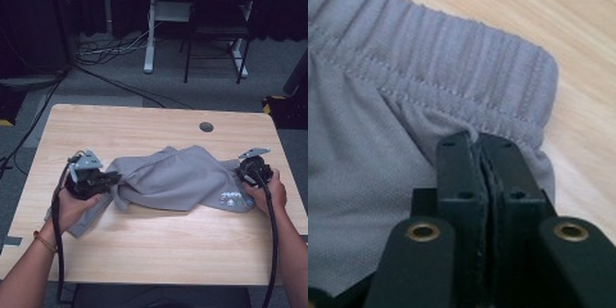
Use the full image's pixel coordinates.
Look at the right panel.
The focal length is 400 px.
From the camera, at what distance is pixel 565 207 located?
0.122 metres

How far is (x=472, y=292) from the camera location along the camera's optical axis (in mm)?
80

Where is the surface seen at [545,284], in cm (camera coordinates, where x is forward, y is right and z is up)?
(7.1, 1.4, -2.3)

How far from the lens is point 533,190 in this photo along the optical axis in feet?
0.261

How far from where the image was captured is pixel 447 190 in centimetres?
7.8

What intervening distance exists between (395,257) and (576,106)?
9.6cm

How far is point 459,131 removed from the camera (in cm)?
10.6

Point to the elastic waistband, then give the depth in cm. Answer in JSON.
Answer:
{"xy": [419, 56], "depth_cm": 10.9}

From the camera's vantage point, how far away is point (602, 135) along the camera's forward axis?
0.138 metres

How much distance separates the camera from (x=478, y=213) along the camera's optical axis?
0.076 m

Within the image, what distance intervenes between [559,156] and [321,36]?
0.260 feet

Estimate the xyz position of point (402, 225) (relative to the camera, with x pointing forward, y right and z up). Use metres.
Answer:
(0.070, -0.010, -0.013)

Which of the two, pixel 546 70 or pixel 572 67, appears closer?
pixel 546 70

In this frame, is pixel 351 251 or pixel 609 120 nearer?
pixel 351 251

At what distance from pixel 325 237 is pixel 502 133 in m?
0.052

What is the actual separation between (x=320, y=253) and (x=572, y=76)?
0.336ft

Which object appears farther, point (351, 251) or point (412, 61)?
point (412, 61)

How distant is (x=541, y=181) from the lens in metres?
0.105
